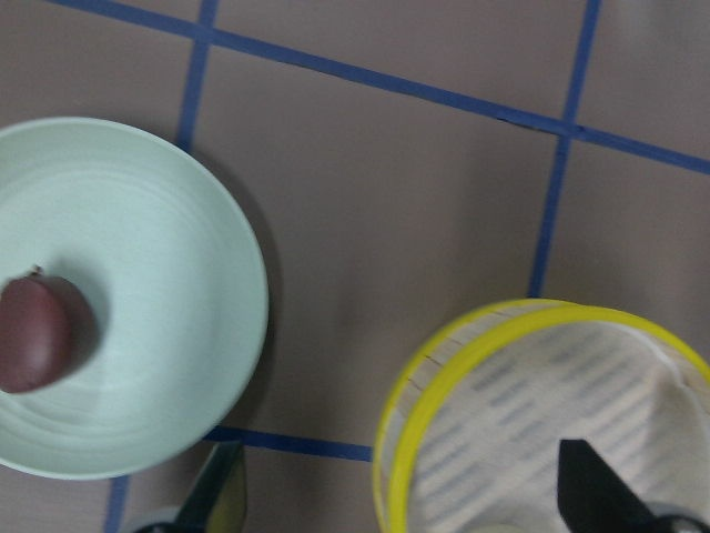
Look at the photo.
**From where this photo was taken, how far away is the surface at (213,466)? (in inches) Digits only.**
5.2

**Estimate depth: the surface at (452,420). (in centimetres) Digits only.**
28.4

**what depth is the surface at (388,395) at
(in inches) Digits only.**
13.2

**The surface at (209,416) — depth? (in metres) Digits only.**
0.292

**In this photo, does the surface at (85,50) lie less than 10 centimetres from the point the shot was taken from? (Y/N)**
N

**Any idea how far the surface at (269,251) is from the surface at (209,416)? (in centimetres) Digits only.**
10.4

